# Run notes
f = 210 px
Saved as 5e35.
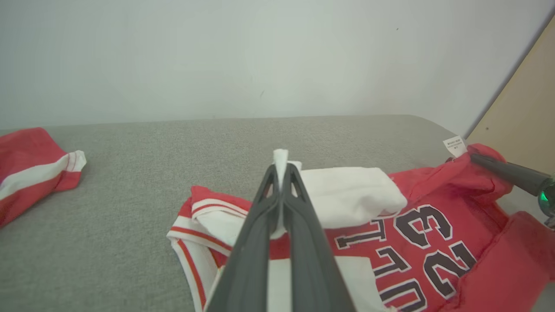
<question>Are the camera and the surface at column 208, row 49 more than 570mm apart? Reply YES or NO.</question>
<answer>NO.</answer>
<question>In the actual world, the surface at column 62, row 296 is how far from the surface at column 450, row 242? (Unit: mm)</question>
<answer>342mm.</answer>
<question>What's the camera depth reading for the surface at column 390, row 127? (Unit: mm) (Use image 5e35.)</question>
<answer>479mm.</answer>
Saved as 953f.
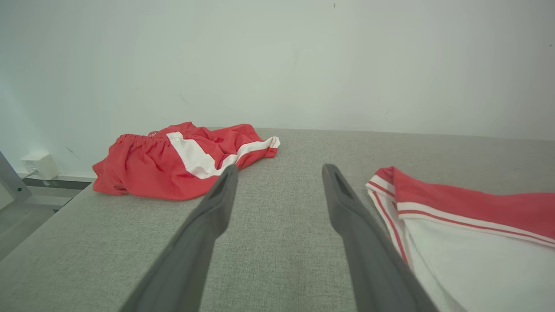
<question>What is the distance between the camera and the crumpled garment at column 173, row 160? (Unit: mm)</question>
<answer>301mm.</answer>
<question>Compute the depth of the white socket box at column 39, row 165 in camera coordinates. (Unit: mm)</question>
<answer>700mm.</answer>
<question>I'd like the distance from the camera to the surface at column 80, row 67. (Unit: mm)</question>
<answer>575mm.</answer>
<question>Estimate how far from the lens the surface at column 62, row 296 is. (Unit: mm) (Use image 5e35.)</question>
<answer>130mm.</answer>
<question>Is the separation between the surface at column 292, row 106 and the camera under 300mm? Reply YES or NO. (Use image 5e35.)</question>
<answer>NO.</answer>
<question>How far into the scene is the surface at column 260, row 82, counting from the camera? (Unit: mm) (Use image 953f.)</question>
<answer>569mm.</answer>
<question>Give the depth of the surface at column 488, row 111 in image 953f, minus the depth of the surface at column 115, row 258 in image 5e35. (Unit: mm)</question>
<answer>417mm.</answer>
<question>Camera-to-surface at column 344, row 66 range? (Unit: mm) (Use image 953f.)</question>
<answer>540mm.</answer>
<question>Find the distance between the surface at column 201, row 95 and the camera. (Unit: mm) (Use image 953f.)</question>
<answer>596mm.</answer>
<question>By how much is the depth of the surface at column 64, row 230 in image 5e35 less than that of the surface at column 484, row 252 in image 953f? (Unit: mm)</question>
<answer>31mm.</answer>
